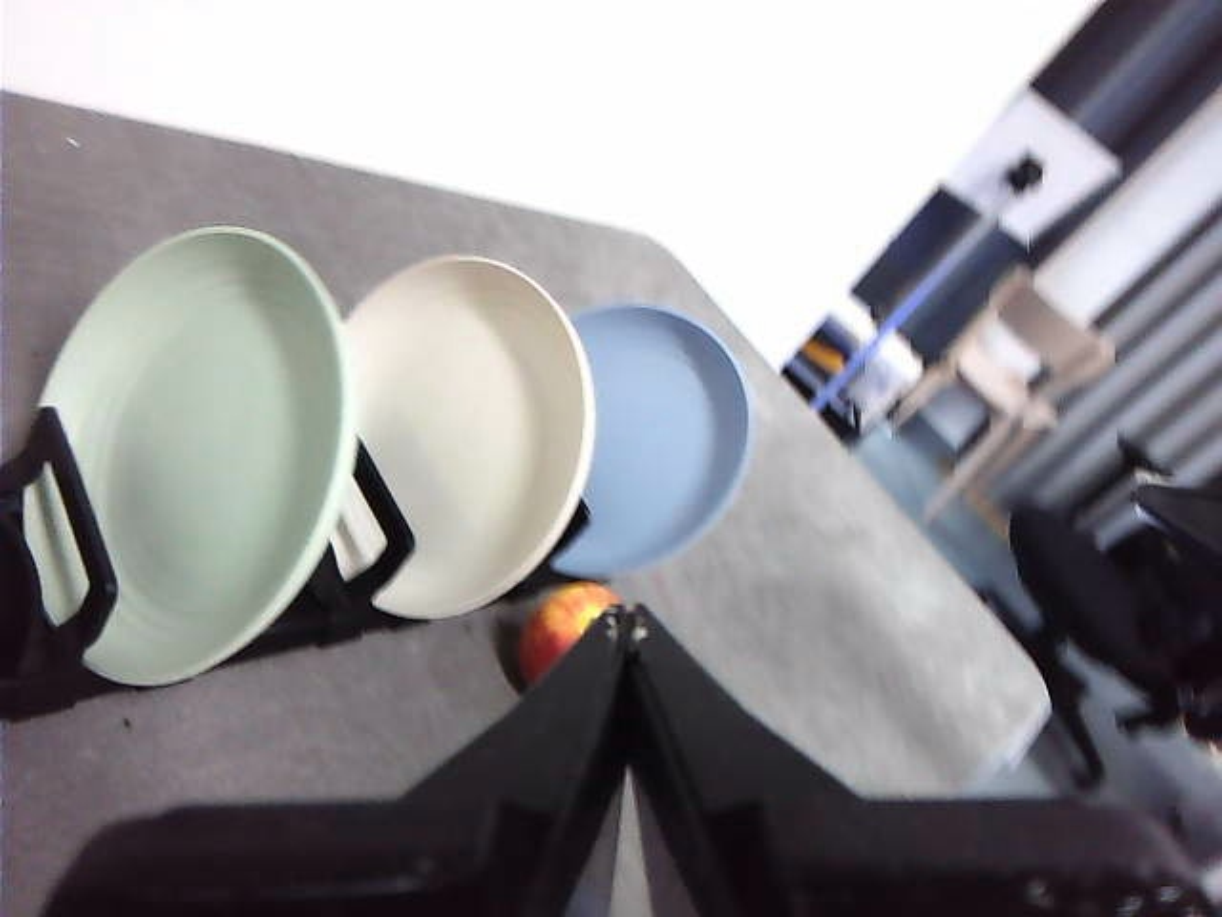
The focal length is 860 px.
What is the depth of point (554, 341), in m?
0.452
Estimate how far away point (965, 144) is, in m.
1.470
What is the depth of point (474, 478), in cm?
47.6
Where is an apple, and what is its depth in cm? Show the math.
Pixel: (575, 606)
Opposite edges: (519, 660), (599, 585)
Apparent span = sqrt((599 - 519)^2 + (660 - 585)^2) = 110 px
Real span ≈ 6.4 cm
Distance = focal length * real span / apparent span = 860 * 6.4 / 110 = 50.0 cm
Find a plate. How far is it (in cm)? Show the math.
Pixel: (673, 440)
Opposite edges: (645, 564), (669, 311)
Apparent span = sqrt((669 - 645)^2 + (564 - 311)^2) = 254 px
Real span ≈ 17.8 cm
Distance = focal length * real span / apparent span = 860 * 17.8 / 254 = 60.3 cm
